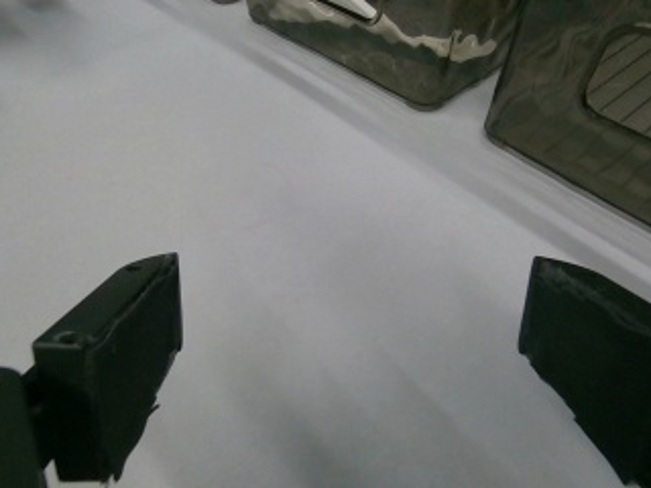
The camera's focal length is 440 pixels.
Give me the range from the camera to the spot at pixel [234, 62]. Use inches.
9.7 in

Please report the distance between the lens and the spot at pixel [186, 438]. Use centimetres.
12.3 cm

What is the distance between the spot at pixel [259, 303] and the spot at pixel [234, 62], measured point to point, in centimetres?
15.8 cm

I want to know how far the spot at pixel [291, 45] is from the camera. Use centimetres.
25.4 cm

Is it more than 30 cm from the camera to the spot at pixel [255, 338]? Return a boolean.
false

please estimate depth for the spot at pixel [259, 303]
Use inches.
5.9 in

